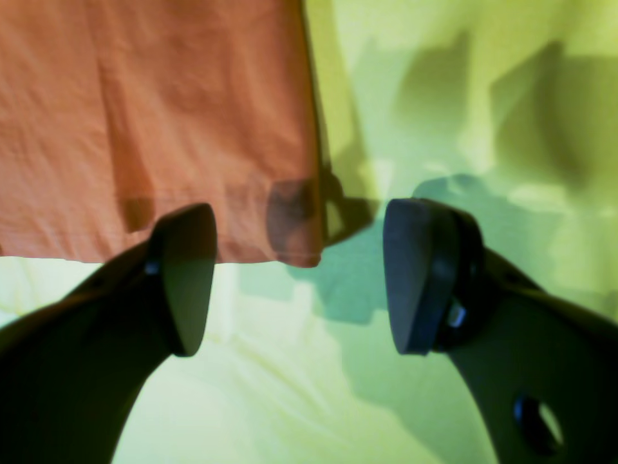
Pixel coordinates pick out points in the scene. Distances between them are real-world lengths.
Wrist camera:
As the crow flies, the spot at 314,436 to the spot at 529,222 is 183 millimeters.
The range from the camera to the spot at 314,436 is 224 millimeters.
The range from the camera to the spot at 546,26 is 107 millimeters.
The estimated depth of the spot at 136,58 from the camera is 160 millimeters.
The depth at the spot at 313,383 is 206 millimeters.
The spot at 441,53 is at a depth of 119 millimeters.
From the viewpoint of this photo, the spot at 347,65 is 131 millimeters away.
